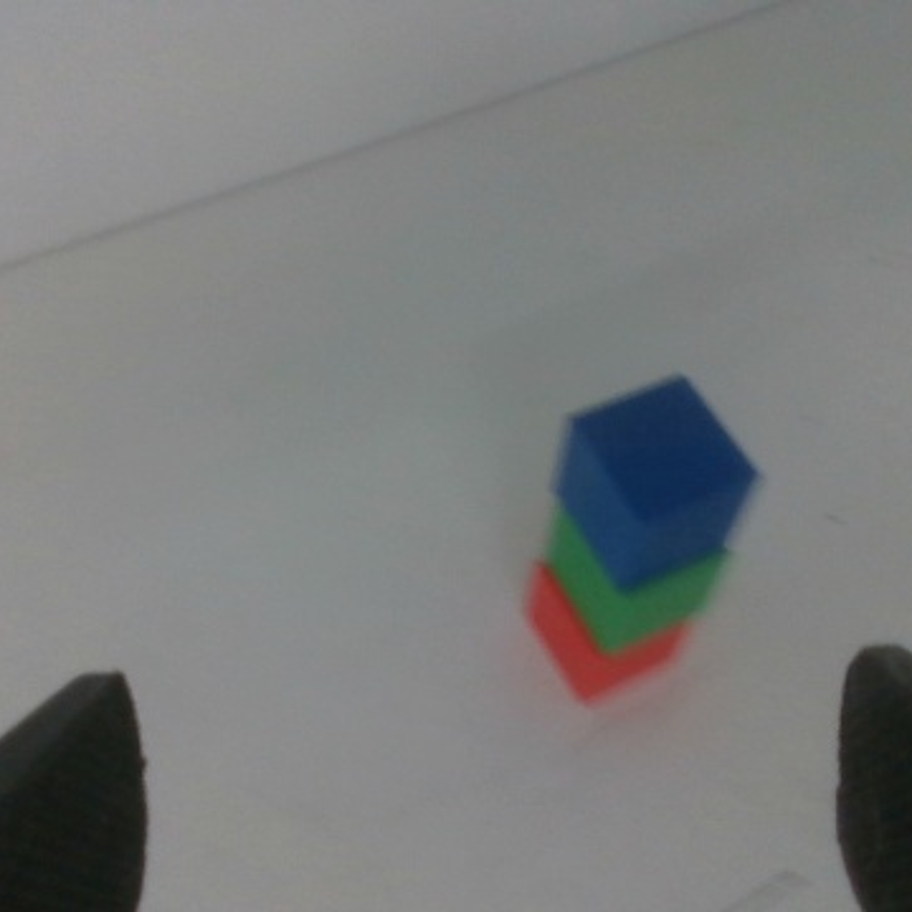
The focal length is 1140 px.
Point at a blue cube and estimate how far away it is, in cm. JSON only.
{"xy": [657, 472], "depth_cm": 39.6}
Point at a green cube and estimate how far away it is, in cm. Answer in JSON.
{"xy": [647, 609], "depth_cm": 44.2}
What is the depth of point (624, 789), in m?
0.492
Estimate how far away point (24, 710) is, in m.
0.508
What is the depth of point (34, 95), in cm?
56.8
